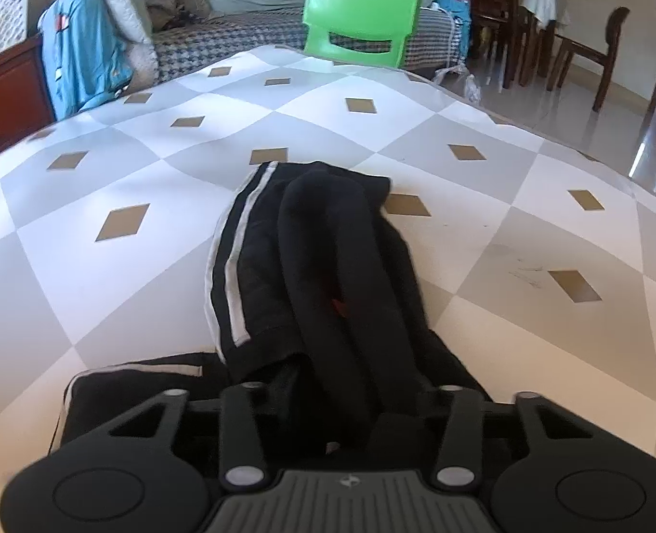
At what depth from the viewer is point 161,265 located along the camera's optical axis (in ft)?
0.791

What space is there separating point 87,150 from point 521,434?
48.8 cm

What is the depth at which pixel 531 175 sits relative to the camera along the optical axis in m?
0.393

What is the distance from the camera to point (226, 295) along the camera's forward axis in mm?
177

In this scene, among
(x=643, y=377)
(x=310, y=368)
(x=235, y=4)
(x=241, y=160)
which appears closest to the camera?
(x=310, y=368)

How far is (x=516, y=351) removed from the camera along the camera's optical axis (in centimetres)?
18.7

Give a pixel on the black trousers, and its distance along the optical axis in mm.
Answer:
(318, 265), 174 mm

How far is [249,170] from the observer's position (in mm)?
366

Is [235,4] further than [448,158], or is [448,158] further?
[235,4]

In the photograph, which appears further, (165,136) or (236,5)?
(236,5)

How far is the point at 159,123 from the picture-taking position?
1.469ft

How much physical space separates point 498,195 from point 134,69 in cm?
64.5

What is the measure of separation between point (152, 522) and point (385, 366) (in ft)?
0.359

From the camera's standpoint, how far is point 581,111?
1.686 meters

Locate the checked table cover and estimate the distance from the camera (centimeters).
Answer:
(515, 222), 31.7 centimeters

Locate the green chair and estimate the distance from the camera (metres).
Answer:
[361,24], 0.627 metres

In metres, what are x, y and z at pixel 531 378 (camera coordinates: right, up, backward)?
(0.115, -0.063, -0.173)

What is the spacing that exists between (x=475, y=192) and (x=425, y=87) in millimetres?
321

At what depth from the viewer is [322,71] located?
61.0cm

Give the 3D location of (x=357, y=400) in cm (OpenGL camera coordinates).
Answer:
(1.1, -5.1, -13.0)
